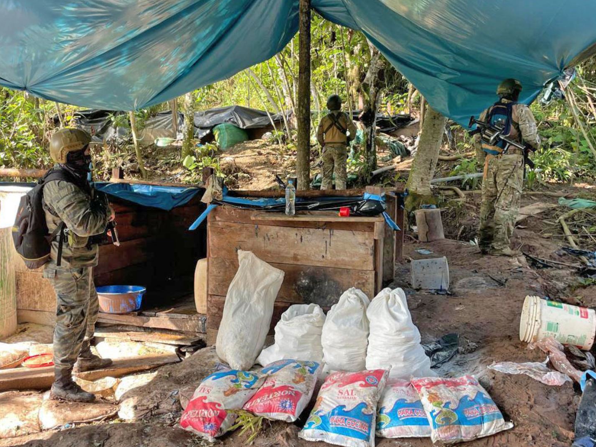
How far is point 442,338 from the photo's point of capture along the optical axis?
414cm

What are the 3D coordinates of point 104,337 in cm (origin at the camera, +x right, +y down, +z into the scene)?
(-191, 113, 502)

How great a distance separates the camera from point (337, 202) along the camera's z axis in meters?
4.20

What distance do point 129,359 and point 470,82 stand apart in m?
4.48

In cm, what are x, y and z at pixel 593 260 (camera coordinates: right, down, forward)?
(366, 46, 666)

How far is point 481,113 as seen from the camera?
632 centimetres

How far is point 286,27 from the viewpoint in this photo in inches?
243

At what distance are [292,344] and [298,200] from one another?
1.27 meters

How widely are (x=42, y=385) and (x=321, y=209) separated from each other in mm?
2627

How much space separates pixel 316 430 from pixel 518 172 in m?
4.81

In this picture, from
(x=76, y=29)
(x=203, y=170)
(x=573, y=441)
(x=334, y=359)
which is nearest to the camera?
(x=573, y=441)

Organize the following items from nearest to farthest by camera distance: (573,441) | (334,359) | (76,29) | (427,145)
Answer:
(573,441) → (334,359) → (76,29) → (427,145)

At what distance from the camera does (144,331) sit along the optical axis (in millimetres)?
5093

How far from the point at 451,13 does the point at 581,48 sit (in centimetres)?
90

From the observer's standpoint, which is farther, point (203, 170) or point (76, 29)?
point (203, 170)

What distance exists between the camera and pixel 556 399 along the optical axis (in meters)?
3.01

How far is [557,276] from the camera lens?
6.18m

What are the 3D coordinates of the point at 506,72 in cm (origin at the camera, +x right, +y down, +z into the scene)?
(196, -142, 499)

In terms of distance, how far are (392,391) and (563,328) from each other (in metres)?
1.38

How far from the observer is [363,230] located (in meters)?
3.99

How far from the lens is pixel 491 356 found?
3.67 meters

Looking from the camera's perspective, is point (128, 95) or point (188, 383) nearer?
point (188, 383)

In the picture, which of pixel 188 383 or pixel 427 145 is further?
pixel 427 145
